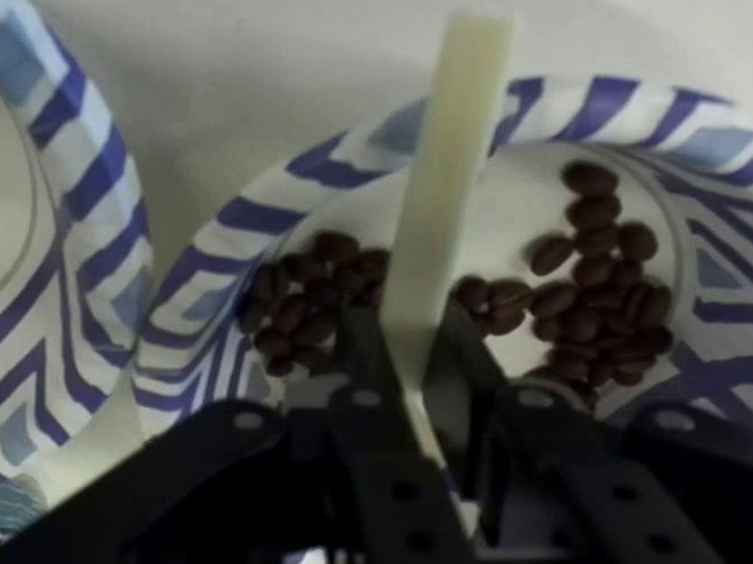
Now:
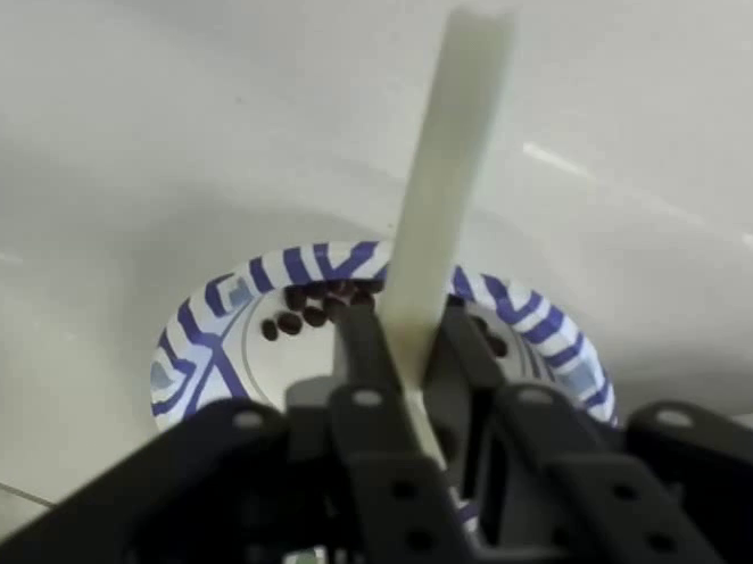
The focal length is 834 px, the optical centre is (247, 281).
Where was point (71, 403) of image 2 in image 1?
out of view
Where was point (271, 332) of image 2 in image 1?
out of view
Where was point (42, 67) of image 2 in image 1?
out of view
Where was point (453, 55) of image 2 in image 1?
moved
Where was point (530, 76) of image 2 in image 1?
out of view
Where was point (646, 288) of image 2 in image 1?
out of view
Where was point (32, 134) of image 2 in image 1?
out of view
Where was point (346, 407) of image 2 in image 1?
on the gripper
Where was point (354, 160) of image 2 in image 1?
out of view
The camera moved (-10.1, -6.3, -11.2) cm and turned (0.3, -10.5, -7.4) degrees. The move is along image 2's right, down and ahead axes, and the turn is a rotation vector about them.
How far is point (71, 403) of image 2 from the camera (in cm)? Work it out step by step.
Same point in image 1: out of view, so can't triangulate
Depth by eye ≈ 35.8 cm
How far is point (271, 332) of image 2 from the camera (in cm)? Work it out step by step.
Same point in image 1: out of view, so can't triangulate
Depth by eye ≈ 29.7 cm
